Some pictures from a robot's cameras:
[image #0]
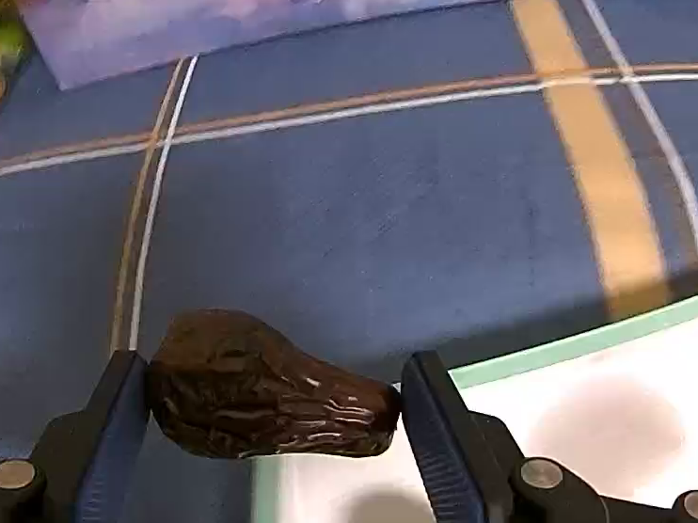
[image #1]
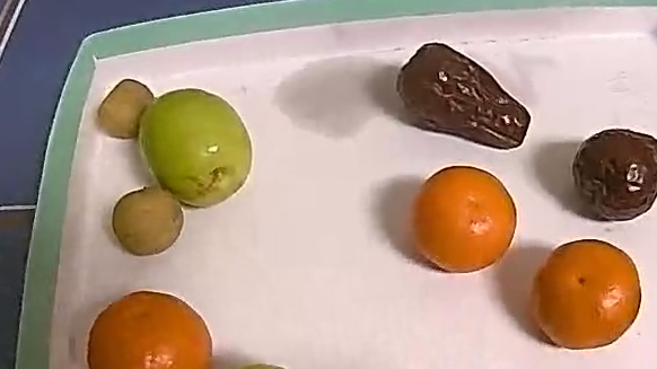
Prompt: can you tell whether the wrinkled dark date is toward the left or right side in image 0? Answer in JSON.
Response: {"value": "left"}

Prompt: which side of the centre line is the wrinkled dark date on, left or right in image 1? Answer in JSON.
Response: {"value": "right"}

